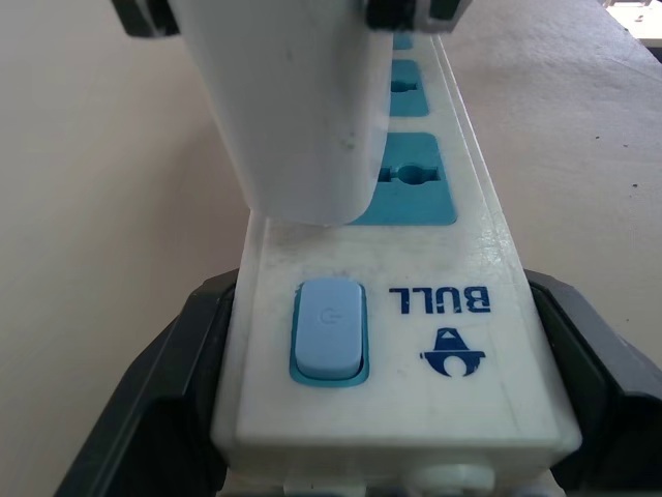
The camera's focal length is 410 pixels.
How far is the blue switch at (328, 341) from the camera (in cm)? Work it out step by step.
True size ~ 1.8 cm
Endpoints: (327, 380), (330, 278)
Size in the image = sqrt((330 - 327)**2 + (380 - 278)**2) = 102 px
Distance from the camera = focal length * true size / size in the image = 410 * 1.8 / 102 = 7.2 cm
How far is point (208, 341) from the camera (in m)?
0.068
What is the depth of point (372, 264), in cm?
8.0
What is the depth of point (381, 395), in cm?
6.5
